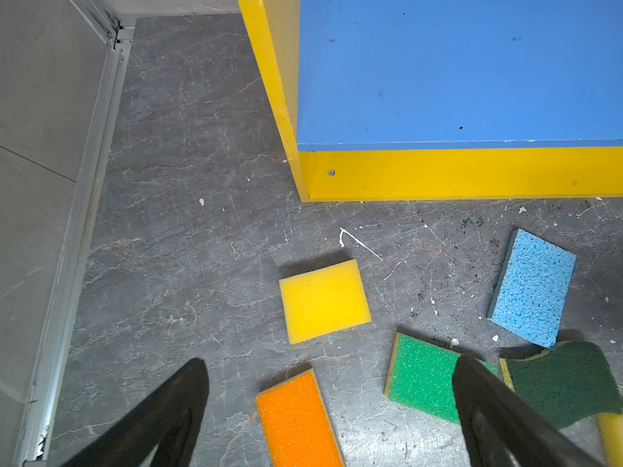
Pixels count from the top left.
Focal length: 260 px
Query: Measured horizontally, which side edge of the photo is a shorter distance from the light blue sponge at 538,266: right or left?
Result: right
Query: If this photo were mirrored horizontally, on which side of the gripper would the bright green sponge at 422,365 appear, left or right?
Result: left
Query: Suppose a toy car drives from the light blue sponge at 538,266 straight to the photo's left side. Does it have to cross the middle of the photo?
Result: yes
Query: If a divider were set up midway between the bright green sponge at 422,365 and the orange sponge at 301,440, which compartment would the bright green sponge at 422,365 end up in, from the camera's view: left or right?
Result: right
